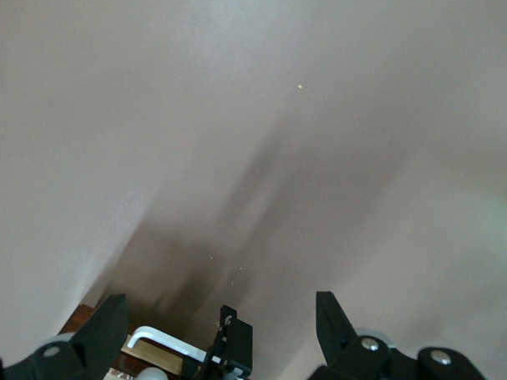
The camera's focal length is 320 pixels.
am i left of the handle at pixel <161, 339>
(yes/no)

no

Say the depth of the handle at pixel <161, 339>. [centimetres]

roughly 38.9 cm

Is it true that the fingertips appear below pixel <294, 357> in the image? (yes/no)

no

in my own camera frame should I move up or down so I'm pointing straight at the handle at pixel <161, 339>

down

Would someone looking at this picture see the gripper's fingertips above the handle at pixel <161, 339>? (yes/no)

yes

